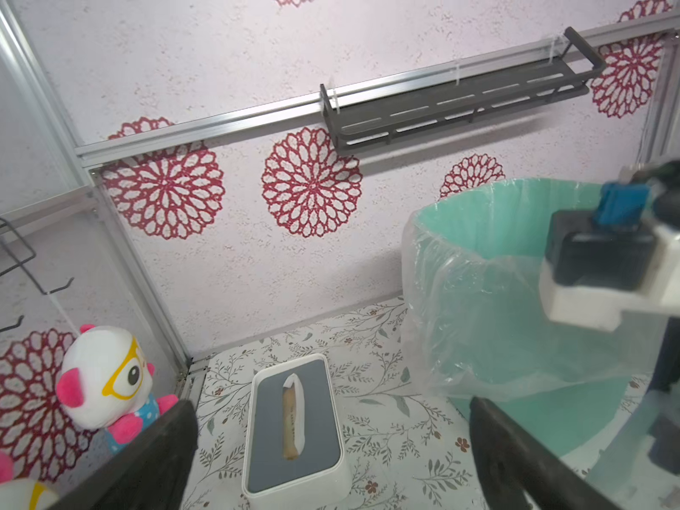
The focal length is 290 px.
Which is closer to where the photo was taken from, the point at [469, 372] or the point at [21, 249]?
point at [469, 372]

From the camera, how far is the tissue box located at [269, 432], in millimeters? Just the number.
376

how far is the point at [171, 233] from the point at [469, 372] in real life
Report lengths in millimeters. Just the number.
541

Okay, the point at [516, 35] versus the point at [671, 243]: which one's closer to the camera?
point at [671, 243]

Which is farther away in this picture, the point at [171, 233] or the point at [472, 196]?
point at [171, 233]

How far is the point at [26, 177] from me, looking through this camera, in millimeters? Just the number.
382

